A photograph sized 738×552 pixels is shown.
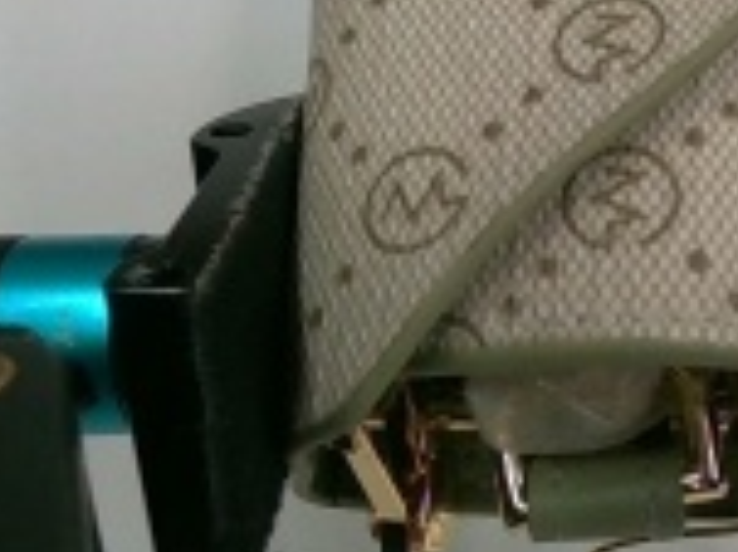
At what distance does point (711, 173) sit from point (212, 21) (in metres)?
0.121

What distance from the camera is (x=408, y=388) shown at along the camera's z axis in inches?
3.75

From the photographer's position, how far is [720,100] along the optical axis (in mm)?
87

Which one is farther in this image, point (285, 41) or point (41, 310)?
point (285, 41)

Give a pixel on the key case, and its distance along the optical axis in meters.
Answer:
(603, 61), 0.089 meters

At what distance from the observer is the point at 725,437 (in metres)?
0.093

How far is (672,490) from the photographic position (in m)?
0.091

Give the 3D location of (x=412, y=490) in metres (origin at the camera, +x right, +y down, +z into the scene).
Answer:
(0.004, 0.019, 0.096)

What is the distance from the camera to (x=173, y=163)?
17.6 centimetres

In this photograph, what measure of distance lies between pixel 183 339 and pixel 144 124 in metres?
0.106

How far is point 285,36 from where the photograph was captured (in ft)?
0.606

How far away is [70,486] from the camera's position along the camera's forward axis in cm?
6.7

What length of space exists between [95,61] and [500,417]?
120 millimetres

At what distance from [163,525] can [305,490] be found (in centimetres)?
1.7

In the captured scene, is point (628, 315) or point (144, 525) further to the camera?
point (144, 525)

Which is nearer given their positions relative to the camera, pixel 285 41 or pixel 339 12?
pixel 339 12

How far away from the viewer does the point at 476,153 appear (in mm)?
90

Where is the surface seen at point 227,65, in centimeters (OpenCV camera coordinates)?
(-2.3, -3.6, 18.3)
